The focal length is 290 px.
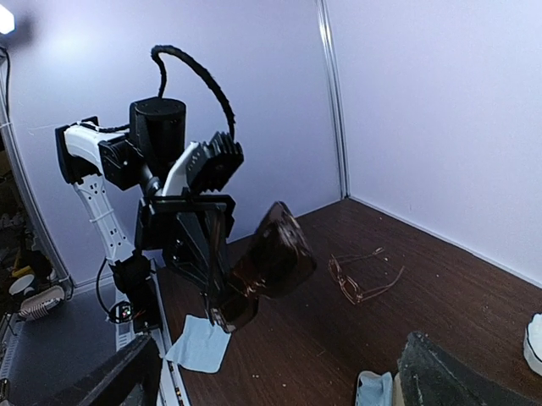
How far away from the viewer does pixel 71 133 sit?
16.16 inches

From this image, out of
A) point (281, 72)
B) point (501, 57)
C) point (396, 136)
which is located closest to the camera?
point (501, 57)

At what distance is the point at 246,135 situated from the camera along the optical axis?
856 mm

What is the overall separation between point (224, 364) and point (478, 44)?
835 mm

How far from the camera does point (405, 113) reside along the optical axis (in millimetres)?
725

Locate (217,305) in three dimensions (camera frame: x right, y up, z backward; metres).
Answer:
(-0.048, -0.087, -0.224)

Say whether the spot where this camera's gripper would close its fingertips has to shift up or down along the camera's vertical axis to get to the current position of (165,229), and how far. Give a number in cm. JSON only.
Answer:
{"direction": "up", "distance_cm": 2.8}

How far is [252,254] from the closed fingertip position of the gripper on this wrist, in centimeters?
9.4

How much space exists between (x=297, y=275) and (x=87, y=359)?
0.605m

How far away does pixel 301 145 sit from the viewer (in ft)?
3.143

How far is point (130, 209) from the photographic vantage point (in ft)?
2.488

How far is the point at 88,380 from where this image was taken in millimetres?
57

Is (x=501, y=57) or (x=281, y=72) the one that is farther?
(x=281, y=72)

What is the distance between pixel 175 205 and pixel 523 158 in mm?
655

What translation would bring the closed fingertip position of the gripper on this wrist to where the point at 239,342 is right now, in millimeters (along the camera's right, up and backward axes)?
(-71, -218, -413)

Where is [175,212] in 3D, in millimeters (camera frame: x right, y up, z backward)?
(-89, -11, -246)

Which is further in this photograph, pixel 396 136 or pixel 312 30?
pixel 312 30

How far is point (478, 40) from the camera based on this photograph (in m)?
0.451

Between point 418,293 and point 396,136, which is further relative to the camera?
point 396,136

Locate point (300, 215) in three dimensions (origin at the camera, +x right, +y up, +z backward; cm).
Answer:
(8.6, -5.0, -98.8)

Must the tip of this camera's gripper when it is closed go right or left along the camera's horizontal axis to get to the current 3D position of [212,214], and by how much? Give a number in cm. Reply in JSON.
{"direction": "left", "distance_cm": 6.0}

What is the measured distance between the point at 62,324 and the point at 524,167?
1170 mm

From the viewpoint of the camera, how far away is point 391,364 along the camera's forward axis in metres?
0.398

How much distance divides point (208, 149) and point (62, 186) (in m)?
0.683

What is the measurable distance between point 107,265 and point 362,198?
0.879m

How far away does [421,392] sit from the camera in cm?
7.5

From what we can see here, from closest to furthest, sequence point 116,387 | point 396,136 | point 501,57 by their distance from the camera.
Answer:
point 116,387 < point 501,57 < point 396,136
